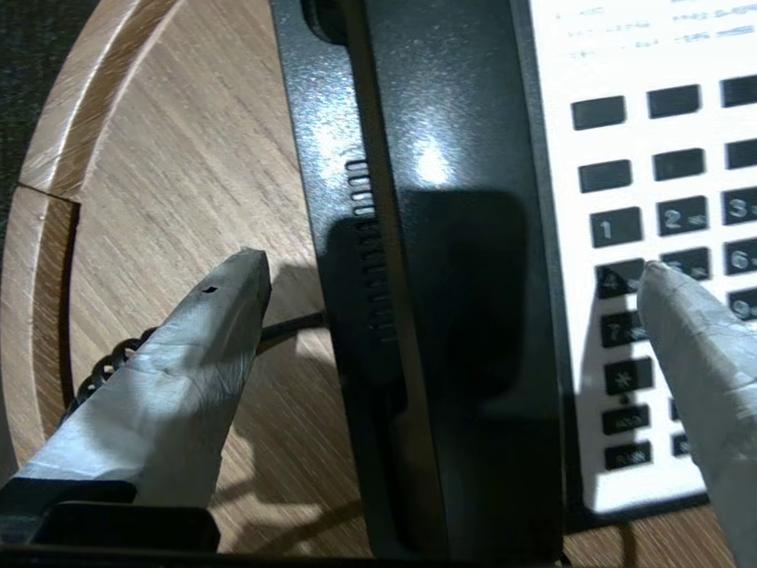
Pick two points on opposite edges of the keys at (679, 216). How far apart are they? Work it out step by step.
Physical span ~ 1.4 cm
Opposite edges: (658, 220), (706, 212)
Apparent span = sqrt((706 - 658)**2 + (220 - 212)**2) = 49 px
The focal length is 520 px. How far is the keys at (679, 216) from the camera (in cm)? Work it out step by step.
Distance = focal length * physical span / apparent span = 520 * 1.4 / 49 = 14.9 cm
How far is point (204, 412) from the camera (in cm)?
9.8
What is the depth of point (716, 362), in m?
0.10
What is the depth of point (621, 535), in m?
0.20
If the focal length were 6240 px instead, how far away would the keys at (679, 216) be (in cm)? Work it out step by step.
Distance = focal length * physical span / apparent span = 6240 * 1.4 / 49 = 178.3 cm
